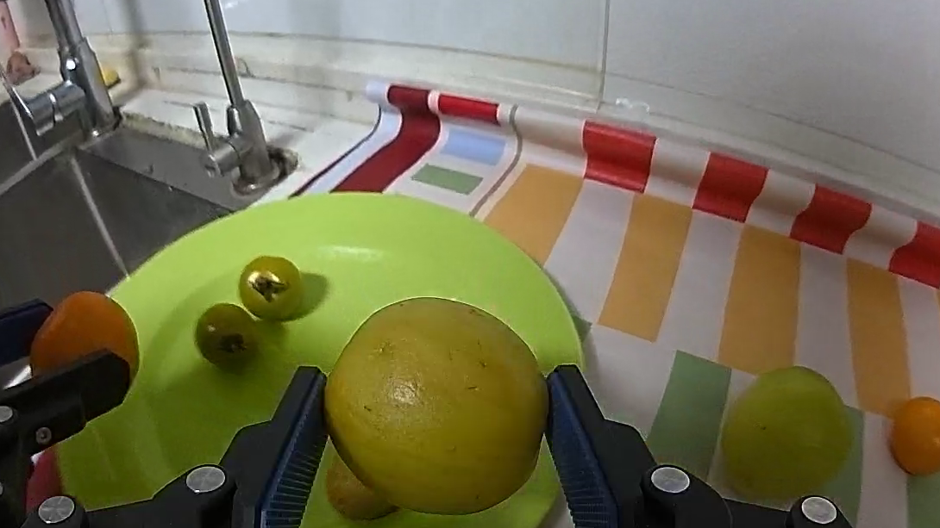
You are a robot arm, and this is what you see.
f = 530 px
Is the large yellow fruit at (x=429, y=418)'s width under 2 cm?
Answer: no
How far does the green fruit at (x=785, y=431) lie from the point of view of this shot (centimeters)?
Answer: 14 cm
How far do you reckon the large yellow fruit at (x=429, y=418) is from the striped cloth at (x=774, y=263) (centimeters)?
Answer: 24 cm
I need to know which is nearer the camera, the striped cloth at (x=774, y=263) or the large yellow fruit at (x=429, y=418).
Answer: the large yellow fruit
